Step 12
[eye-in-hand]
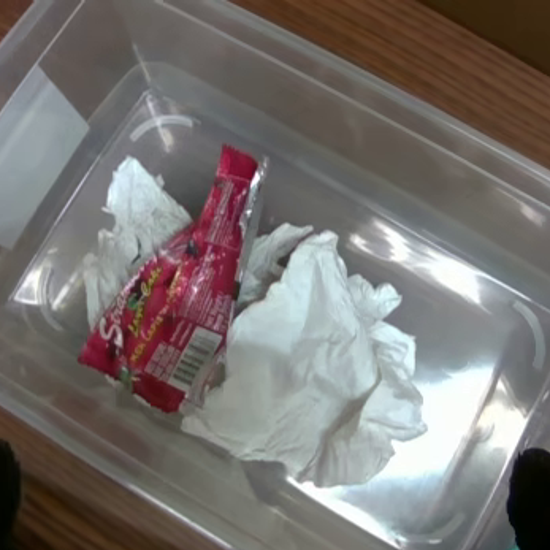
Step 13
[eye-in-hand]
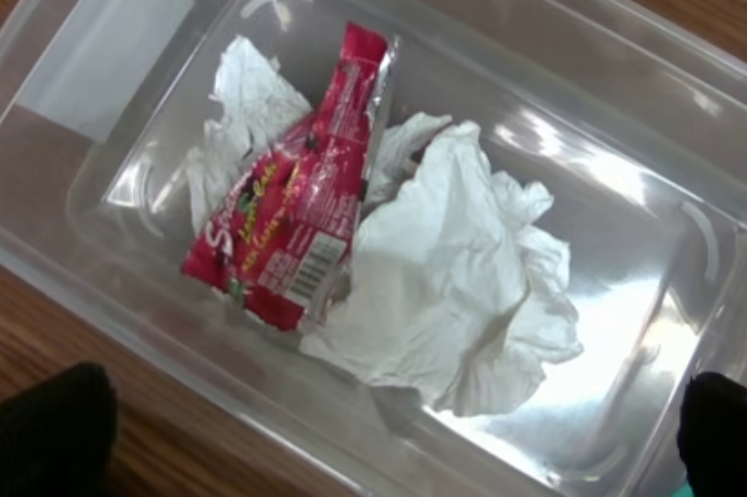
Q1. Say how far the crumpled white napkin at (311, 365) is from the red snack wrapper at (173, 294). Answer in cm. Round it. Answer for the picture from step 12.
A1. about 8 cm

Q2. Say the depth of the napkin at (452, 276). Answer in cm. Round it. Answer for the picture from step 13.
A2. about 27 cm

